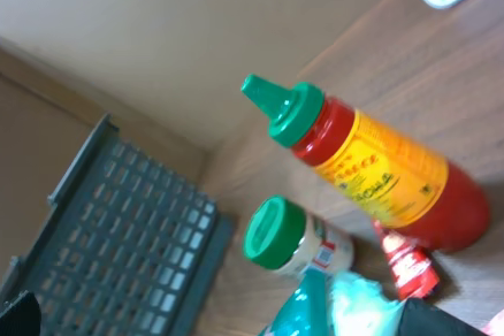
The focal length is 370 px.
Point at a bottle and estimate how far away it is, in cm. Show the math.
Position in the image: (411, 189)
Endpoints: (256, 105), (484, 230)
Apparent size = √((484 - 256)² + (230 - 105)²) = 260 px
True size ≈ 16.7 cm
Depth = focal length × true size / apparent size = 370 × 16.7 / 260 = 23.8 cm
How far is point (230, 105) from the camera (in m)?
0.922
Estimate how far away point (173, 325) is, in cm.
57.7
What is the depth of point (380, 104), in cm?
42.9
